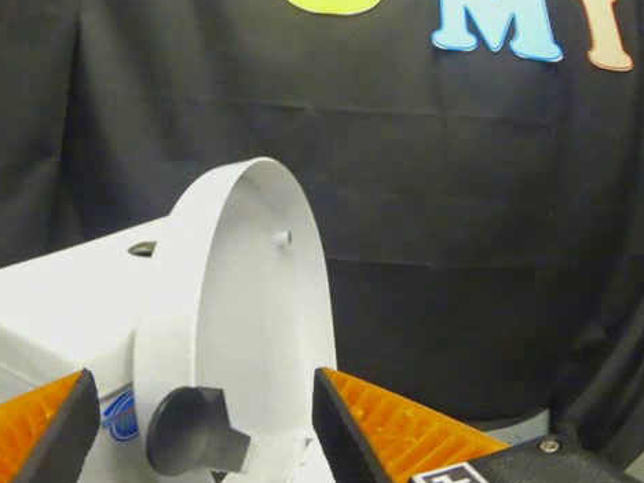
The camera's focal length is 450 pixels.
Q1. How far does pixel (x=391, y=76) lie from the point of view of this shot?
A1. Pixel (x=391, y=76) sits about 92.8 cm away.

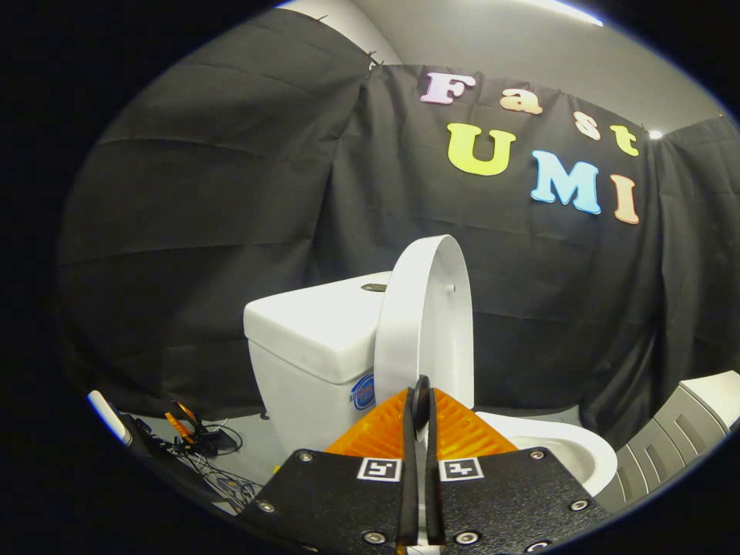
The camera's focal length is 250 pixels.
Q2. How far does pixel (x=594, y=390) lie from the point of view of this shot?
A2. Pixel (x=594, y=390) sits about 74.8 cm away.

